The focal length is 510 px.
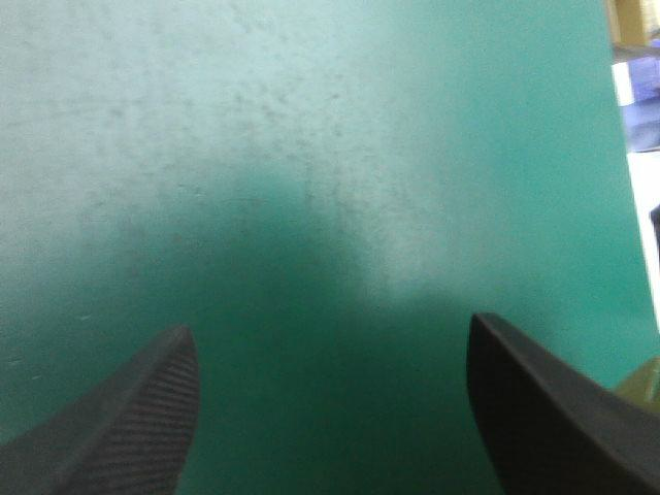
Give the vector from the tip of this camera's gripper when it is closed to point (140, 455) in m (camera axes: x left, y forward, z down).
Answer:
(0.033, -0.032, 0.008)

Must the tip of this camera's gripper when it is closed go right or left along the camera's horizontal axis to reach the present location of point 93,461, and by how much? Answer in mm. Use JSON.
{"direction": "left", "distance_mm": 33}

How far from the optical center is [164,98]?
0.278 meters

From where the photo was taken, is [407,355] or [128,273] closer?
[128,273]

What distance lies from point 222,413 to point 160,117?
6.32 inches

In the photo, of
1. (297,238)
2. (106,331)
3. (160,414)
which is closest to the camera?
(160,414)

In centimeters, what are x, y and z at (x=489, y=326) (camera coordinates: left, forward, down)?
(-3.4, 10.7, 2.2)

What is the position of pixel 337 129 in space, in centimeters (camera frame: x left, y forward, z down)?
(-0.9, 37.1, -6.8)

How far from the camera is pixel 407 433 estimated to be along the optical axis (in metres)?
0.364

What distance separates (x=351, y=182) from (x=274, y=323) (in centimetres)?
12.3

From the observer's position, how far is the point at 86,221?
0.240 m

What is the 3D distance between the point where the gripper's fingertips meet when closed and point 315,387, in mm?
207

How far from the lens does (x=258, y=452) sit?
0.917ft

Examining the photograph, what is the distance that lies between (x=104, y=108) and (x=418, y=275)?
0.839 feet

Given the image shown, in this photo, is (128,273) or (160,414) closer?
(160,414)

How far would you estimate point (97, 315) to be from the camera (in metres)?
0.237

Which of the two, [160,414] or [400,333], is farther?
[400,333]

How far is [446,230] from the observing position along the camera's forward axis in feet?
1.427

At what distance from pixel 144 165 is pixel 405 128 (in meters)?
0.232

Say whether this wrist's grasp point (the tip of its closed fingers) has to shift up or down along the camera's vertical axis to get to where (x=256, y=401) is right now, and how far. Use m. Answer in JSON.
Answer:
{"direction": "down", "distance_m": 0.068}

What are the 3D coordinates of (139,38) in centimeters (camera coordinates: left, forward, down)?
(9.9, 27.3, -9.8)

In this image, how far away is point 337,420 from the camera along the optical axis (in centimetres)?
32.3

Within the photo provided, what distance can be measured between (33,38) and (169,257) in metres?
0.119

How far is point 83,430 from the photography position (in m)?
0.076

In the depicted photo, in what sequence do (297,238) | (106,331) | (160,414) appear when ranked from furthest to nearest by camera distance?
(297,238) > (106,331) > (160,414)

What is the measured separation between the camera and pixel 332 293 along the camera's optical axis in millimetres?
340

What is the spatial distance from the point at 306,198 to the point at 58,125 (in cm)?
15.3
